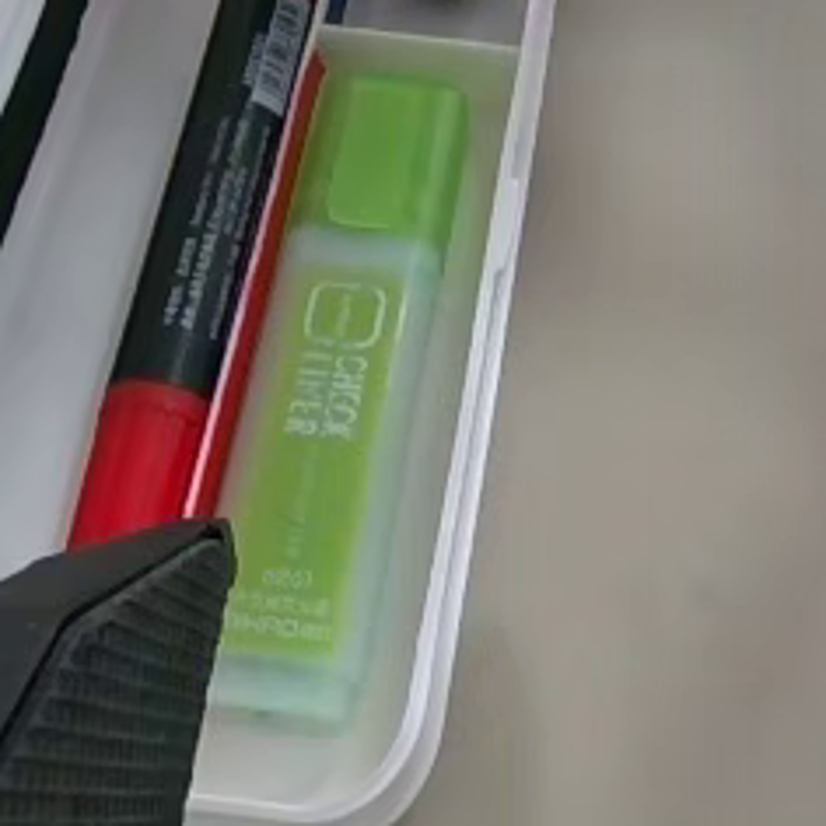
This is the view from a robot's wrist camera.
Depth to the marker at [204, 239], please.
The marker at [204, 239] sits about 22.3 cm away.

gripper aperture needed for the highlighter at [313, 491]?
2.6 cm, roughly.

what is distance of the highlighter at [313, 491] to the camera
It's roughly 21.3 cm from the lens.

